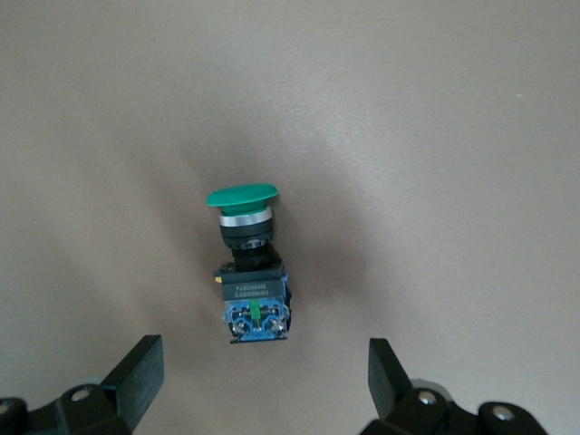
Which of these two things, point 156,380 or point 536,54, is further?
point 536,54

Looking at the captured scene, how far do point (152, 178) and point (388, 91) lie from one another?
14.6 cm

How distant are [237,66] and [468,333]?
0.21 metres

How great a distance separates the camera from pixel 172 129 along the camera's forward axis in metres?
0.20

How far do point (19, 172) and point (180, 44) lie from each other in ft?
0.41

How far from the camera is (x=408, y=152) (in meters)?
0.20

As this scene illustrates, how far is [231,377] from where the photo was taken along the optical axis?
0.22 meters

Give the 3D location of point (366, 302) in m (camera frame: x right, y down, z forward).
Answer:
(0.045, 0.050, 0.212)

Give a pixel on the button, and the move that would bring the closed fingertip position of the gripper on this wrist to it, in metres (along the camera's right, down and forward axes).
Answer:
(249,272), offset (-0.012, -0.031, 0.024)

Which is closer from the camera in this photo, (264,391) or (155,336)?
(155,336)

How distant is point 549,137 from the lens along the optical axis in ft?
0.64

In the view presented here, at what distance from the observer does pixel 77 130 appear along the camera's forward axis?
0.21 metres

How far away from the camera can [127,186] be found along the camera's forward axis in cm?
21.0

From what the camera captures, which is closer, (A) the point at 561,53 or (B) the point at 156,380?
(B) the point at 156,380

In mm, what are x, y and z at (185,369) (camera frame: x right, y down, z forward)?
(-69, 96, 223)

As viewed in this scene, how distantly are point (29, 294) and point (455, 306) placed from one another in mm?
267

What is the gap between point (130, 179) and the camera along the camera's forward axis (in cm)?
21.0

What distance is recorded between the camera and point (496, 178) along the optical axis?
19.9 cm
